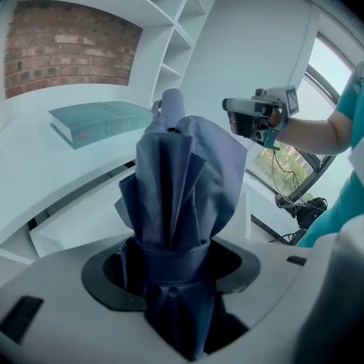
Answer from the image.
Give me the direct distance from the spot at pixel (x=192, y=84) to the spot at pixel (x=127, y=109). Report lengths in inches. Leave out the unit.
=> 39.9
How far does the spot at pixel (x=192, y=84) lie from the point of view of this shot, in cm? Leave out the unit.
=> 82.2
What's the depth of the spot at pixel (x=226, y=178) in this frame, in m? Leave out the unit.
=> 0.084
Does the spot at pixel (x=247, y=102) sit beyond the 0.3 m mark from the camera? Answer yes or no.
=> no
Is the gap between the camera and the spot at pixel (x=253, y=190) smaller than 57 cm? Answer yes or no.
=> no
